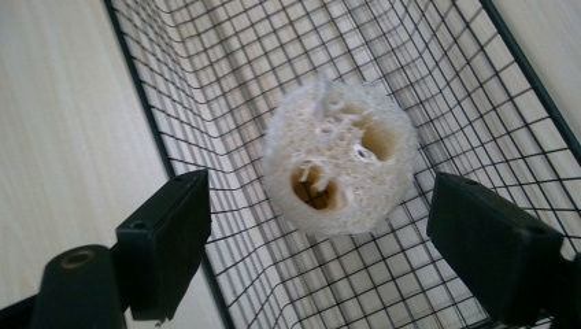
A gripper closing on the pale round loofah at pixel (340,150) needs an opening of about 0.058 m.
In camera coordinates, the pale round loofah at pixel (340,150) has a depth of 0.113 m.
